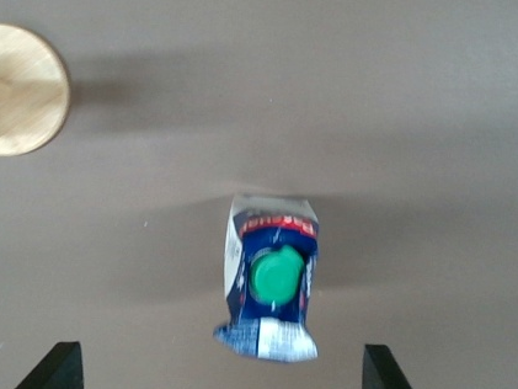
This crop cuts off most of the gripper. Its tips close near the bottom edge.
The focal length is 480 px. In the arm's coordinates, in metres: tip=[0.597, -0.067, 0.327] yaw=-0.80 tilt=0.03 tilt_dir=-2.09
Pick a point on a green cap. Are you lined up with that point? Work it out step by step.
Green cap: pixel (277, 270)
Where the gripper would land: (234, 260)
Offset right in the picture ≈ 0.027 m
Offset up in the picture ≈ -0.002 m
Picture right, in the arm's axes = (cos(yaw), sin(yaw)) = (cos(-0.80), sin(-0.80)) = (0.697, -0.717)
Picture up, in the arm's axes = (-sin(yaw), cos(yaw)) = (0.717, 0.697)
Move = offset right × picture right + offset up × picture up = 0.027 × (0.697, -0.717) + (-0.002) × (0.717, 0.697) = (0.017, -0.021) m
Goal = tip + move = (0.597, -0.067) + (0.017, -0.021) = (0.614, -0.088) m
Length of the move = √(0.017² + (-0.021)²) = 0.027 m
Lined up (within 0.02 m)? 0.027 ≥ 0.02, so no
